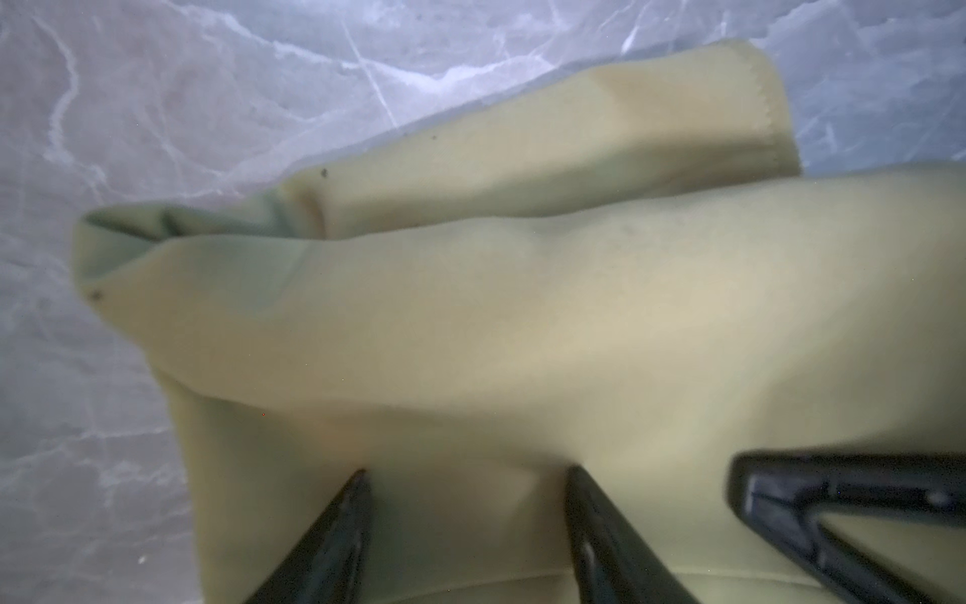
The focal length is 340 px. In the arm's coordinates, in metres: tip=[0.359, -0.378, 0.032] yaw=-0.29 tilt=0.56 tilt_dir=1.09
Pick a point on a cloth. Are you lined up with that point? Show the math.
Cloth: pixel (571, 280)
Spot straight below the gripper: (463, 470)
Gap right in the image ≈ 0.025 m
Gap up in the image ≈ 0.054 m
Image right, in the arm's axes = (cos(yaw), sin(yaw)) = (cos(-0.29), sin(-0.29)) = (0.958, -0.286)
Image up, in the arm's axes = (-sin(yaw), cos(yaw)) = (0.286, 0.958)
Move = gap right × image right + gap up × image up = 0.025 × (0.958, -0.286) + 0.054 × (0.286, 0.958) = (0.039, 0.045) m
Target = tip + move = (0.359, -0.378) + (0.039, 0.045) = (0.398, -0.333) m
Distance to move = √(0.039² + 0.045²) = 0.060 m
Lined up (within 0.02 m)? 0.060 ≥ 0.02, so no
